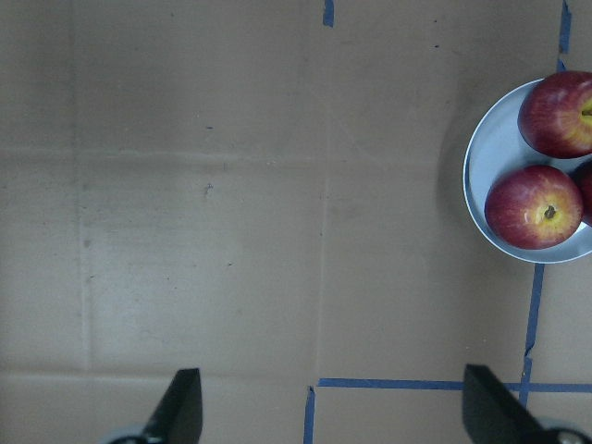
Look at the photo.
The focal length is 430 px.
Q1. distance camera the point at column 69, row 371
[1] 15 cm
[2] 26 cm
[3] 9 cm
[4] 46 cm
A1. [4]

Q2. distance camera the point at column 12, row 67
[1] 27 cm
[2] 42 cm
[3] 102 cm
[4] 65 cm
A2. [2]

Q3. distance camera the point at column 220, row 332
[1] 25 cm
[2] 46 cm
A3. [2]

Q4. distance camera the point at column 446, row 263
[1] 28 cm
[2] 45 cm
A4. [2]

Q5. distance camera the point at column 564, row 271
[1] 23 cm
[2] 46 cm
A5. [2]

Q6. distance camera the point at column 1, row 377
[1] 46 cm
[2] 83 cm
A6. [1]

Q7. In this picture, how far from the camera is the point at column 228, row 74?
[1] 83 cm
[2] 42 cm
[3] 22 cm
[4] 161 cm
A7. [2]

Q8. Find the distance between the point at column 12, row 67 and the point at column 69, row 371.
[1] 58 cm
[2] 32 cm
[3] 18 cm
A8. [2]

